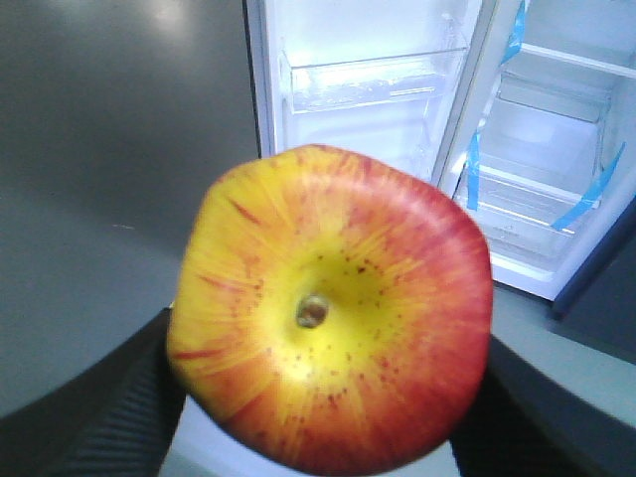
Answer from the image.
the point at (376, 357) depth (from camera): 9 cm
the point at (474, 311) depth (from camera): 10 cm
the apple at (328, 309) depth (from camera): 10 cm
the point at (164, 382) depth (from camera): 8 cm
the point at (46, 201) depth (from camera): 153 cm
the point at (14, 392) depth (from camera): 116 cm
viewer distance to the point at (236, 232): 10 cm
